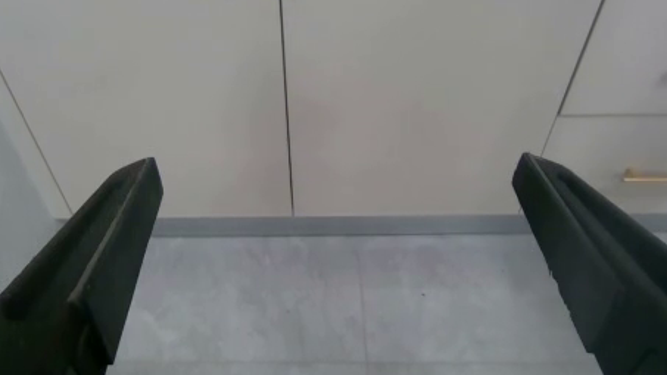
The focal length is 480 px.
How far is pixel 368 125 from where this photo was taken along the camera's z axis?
74.8 centimetres

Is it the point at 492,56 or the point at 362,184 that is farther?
the point at 362,184

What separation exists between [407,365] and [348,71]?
481mm

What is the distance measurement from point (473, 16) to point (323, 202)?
0.395 meters

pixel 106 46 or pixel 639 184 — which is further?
pixel 639 184

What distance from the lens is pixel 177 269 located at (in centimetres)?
91.6

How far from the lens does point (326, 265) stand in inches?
36.97

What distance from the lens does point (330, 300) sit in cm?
87.8

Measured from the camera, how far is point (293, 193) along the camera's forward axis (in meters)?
0.847

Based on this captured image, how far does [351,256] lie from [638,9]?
0.605 m

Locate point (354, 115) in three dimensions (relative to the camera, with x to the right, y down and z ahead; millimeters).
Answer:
(29, -109, 733)

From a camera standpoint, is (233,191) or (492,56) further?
(233,191)

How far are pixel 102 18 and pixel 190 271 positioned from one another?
0.496 metres

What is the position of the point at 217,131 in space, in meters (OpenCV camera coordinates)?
(-0.184, -0.088, 0.743)

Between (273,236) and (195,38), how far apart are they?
46.6cm

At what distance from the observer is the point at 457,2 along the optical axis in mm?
617

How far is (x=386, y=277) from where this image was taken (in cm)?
92.2

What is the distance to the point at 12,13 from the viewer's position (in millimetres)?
594

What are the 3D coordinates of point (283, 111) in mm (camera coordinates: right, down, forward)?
(-77, -115, 722)

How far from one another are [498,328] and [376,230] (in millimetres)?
295

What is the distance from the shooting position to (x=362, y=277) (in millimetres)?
920
